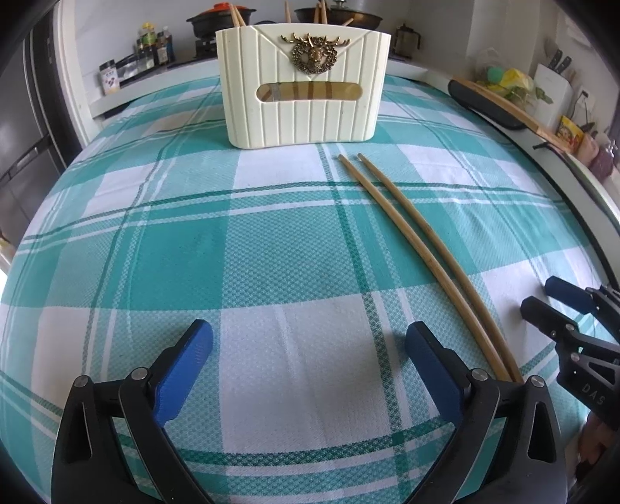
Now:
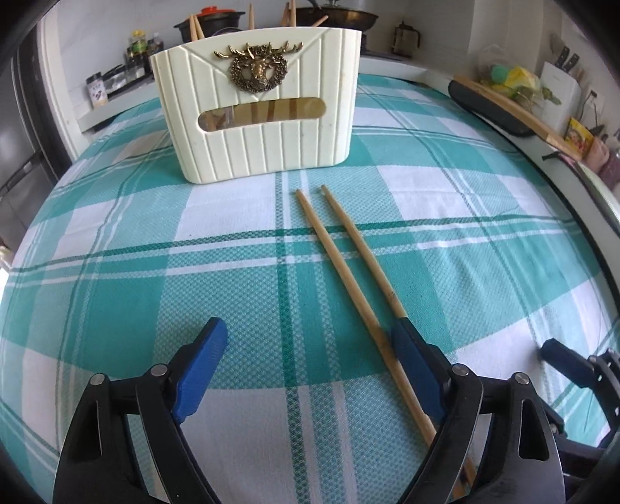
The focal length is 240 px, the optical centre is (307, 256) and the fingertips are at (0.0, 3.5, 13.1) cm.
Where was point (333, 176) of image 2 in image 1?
[364, 149]
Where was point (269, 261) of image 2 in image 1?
[328, 202]
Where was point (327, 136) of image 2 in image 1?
[361, 116]
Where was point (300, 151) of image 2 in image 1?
[338, 126]
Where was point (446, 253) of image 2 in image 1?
[460, 207]
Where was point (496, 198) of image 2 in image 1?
[494, 175]
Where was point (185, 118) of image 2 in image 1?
[246, 87]
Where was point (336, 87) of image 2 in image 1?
[371, 76]
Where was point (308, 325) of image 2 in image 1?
[370, 248]
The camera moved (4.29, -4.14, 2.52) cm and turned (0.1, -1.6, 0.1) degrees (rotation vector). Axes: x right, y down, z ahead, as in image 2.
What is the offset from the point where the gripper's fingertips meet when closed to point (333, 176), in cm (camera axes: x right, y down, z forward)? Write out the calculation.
In image 1: (364, 149)
Lens distortion: too large to triangulate
Depth by eye ≈ 19.7 cm
Right of the camera ≈ 2.2 cm
Down from the camera ≈ -6.8 cm
Offset = (right, down, depth) - fingertips = (2.2, -6.8, 19.7) - (0.0, 3.5, 13.1) = (2.2, -10.3, 6.6) cm
Between the fingers? no
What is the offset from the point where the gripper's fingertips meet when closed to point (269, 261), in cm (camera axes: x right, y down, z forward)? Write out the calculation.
In image 1: (328, 202)
Lens distortion: small
With the camera's turn undone = (328, 202) rotated by (-0.1, 1.6, -0.1) degrees = (335, 202)
Shift in x = 335 - 269 = 66 px
Pixels from centre = 335 - 307 = 28 px
Depth = (focal length × move right - pixels from centre × move ahead) / shift = (240 × 4.29 - 28 × 2.52) / 66 = (1029.6 - 70.56) / 66 = 959.04 / 66 = 14.5 cm
Right of the camera = (x - centre x) × depth / focal length = (269 - 307) × 14.5 / 240 = -2.3 cm
Down from the camera = (y - centre y) × depth / focal length = (261 - 256) × 14.5 / 240 = 0.3 cm
Offset = (right, down, depth) - fingertips = (-2.3, 0.3, 14.5) - (0.0, 3.5, 13.1) = (-2.3, -3.2, 1.4) cm
Between the fingers? no
